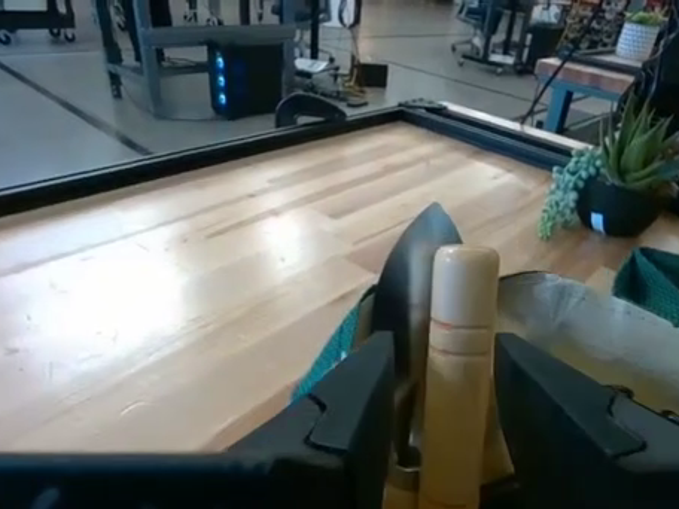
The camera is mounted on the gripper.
Operator: How far do I need to slide sideways to line up with the wooden-handled trowel @ (457,350) (cm)?
Robot: right by 0.3
